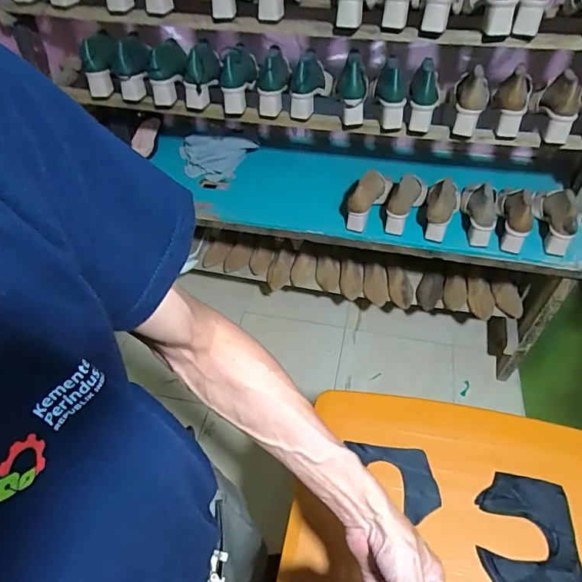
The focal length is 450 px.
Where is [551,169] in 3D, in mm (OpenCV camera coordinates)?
(819, -381, 1376)

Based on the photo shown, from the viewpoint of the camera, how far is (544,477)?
66.3cm

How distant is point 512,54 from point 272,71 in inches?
24.04

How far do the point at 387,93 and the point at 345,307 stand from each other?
0.936 meters

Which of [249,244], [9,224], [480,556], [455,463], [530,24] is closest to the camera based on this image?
[9,224]

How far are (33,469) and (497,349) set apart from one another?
1.645m

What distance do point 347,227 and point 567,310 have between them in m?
0.716

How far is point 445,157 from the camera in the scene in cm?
147.8

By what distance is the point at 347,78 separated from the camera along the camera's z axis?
40.50 inches

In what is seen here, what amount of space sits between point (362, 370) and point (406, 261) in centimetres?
43.5

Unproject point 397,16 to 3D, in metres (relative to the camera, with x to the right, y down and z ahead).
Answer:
(0.227, -0.581, 0.928)

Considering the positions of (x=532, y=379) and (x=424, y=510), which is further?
(x=532, y=379)

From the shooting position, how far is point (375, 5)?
980mm

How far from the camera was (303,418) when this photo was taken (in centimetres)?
43.3

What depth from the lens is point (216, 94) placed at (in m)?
1.187

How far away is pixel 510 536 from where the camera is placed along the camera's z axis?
623 mm

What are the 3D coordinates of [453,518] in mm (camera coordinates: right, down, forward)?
(233, 324, 641)

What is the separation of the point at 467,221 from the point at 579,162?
18.11 inches

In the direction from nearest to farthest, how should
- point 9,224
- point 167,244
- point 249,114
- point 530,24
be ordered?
point 9,224
point 167,244
point 530,24
point 249,114

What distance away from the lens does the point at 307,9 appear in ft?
3.555

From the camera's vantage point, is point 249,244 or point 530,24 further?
point 249,244

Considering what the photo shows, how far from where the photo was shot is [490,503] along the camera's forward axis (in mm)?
653

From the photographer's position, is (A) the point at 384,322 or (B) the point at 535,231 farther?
(A) the point at 384,322
